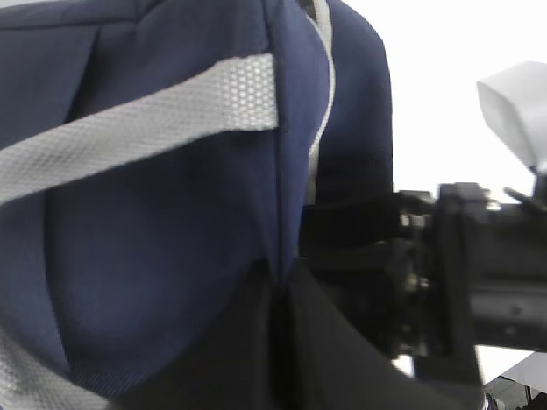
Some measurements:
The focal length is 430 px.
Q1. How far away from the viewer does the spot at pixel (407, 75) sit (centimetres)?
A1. 42.6 centimetres.

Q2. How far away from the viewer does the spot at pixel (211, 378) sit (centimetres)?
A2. 6.4 centimetres.

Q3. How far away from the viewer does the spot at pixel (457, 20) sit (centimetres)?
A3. 46.5 centimetres.

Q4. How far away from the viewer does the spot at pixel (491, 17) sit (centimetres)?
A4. 50.2 centimetres.

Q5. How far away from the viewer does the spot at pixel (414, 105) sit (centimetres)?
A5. 43.3 centimetres.

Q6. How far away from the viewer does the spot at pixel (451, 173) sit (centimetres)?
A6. 47.1 centimetres.

